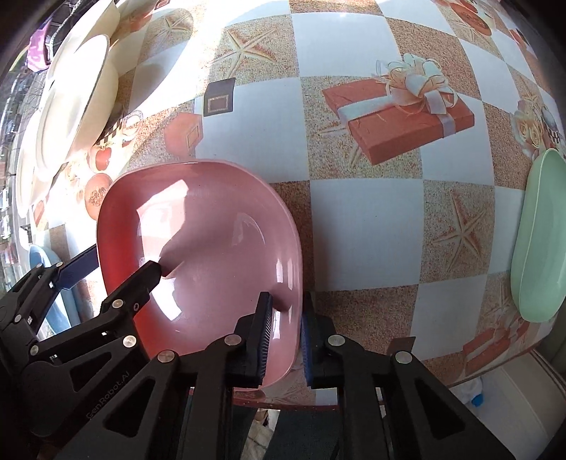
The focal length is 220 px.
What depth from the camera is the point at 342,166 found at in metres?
0.12

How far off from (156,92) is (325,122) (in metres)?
0.14

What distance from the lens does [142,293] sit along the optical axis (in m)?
0.12

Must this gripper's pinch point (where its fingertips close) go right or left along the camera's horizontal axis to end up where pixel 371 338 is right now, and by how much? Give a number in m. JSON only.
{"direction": "right", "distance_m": 0.061}

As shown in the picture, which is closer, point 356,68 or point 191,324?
point 356,68

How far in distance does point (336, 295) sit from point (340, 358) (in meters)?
0.07

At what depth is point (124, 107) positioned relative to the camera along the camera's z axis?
0.13 metres

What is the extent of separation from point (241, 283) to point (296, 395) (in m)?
0.11

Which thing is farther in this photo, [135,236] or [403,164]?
[135,236]

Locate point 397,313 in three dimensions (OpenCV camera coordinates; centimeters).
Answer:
(7.7, 4.9, 13.0)

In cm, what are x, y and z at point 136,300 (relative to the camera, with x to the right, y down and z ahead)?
(-9.0, 3.6, 10.9)

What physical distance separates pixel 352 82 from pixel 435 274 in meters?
0.14

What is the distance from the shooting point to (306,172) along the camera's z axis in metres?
0.12

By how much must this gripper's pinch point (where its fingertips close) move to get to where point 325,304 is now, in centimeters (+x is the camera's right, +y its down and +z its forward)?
(2.6, 0.4, 0.7)

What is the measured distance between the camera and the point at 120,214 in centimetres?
13.6

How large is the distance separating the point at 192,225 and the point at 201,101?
8.9 centimetres

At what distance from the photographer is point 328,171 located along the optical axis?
0.398ft

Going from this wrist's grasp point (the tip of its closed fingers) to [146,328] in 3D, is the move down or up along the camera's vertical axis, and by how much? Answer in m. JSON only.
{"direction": "down", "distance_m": 0.032}

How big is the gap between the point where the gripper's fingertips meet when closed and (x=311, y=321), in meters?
0.04

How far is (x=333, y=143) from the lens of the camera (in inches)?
4.63

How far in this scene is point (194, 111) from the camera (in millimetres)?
126

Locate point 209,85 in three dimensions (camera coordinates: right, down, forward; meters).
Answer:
(-0.053, -0.111, 0.121)

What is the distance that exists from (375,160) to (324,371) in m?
0.11

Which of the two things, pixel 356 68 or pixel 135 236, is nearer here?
pixel 356 68

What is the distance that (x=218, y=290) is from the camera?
143 mm
